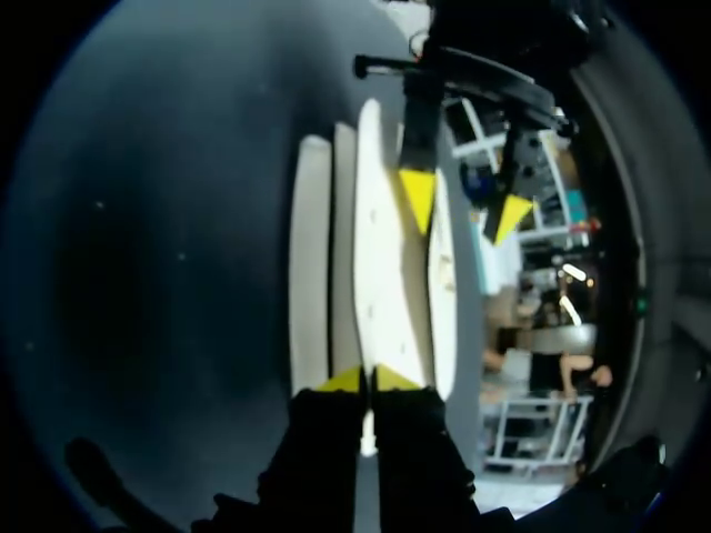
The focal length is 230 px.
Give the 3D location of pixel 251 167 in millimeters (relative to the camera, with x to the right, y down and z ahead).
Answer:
(-68, -65, 118)

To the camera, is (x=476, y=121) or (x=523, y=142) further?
(x=476, y=121)

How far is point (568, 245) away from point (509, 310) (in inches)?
63.13

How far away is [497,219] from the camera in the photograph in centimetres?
14.7

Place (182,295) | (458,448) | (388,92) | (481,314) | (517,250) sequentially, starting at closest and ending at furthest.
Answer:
(182,295), (388,92), (458,448), (481,314), (517,250)

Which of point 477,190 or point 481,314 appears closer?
point 481,314

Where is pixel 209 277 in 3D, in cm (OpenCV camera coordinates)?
(-7.7, 0.0, 9.7)

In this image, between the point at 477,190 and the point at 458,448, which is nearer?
the point at 458,448

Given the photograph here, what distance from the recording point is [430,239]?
161 millimetres

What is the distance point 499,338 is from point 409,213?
425.6cm

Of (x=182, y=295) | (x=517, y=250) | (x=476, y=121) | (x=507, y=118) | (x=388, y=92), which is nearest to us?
(x=182, y=295)

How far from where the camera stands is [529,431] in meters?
2.30

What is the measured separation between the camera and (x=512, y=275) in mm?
1440

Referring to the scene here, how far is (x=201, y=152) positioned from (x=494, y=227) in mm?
195

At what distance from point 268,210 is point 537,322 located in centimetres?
397.9

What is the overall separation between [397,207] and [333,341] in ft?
0.32

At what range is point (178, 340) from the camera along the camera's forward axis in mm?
81

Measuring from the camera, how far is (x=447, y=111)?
2879 millimetres

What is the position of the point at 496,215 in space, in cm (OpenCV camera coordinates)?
(9.3, -4.4, 14.9)

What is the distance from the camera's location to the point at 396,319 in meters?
0.14

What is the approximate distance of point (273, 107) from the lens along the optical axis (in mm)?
129

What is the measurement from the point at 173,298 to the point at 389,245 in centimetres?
12.2

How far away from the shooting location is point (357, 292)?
4.60 inches
